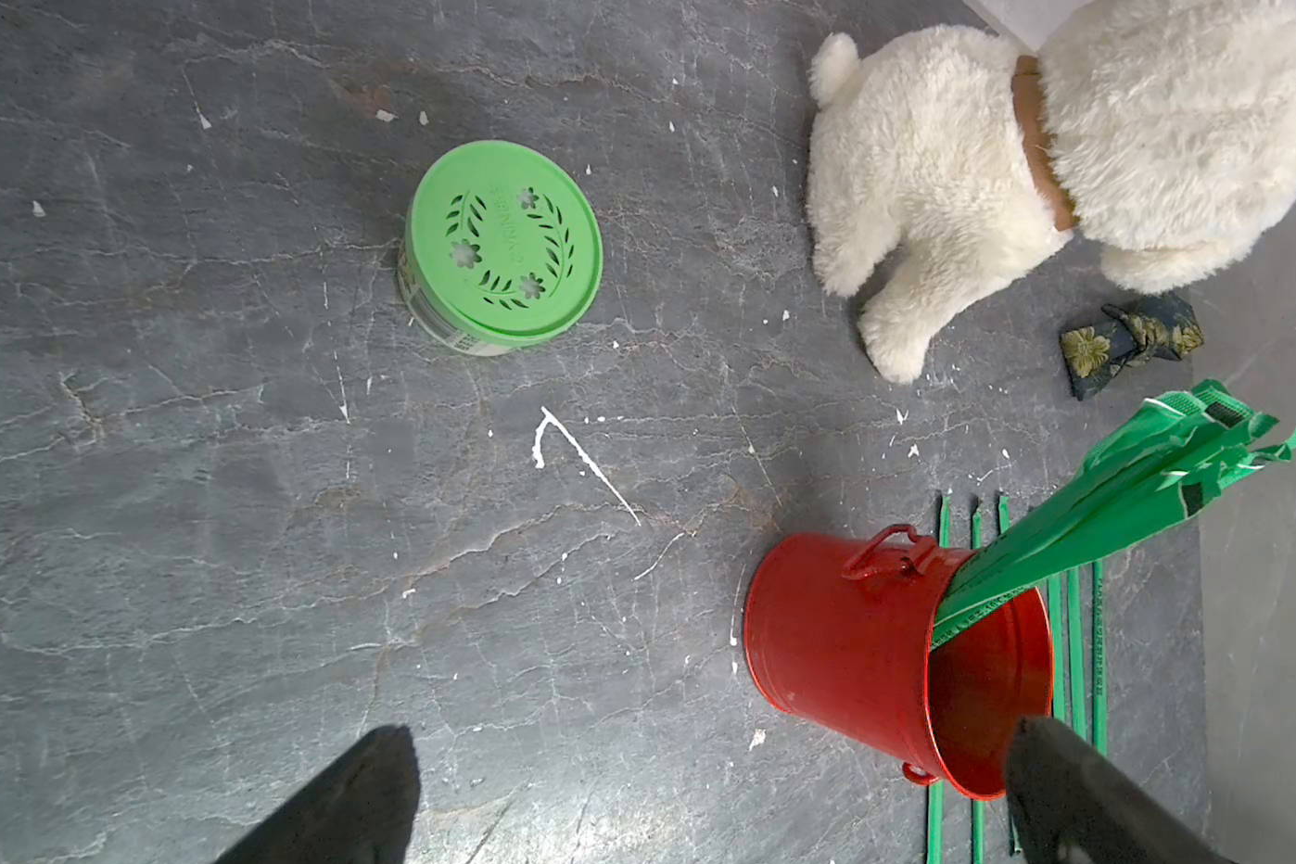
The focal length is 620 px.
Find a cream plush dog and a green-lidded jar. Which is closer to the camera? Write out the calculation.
Cream plush dog: pixel (1176, 92), depth: about 25.5 cm
Green-lidded jar: pixel (503, 258), depth: about 21.8 cm
Comparison: 21.8 < 25.5
Answer: green-lidded jar
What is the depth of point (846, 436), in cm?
37.9
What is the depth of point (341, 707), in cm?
22.2
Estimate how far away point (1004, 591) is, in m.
0.222
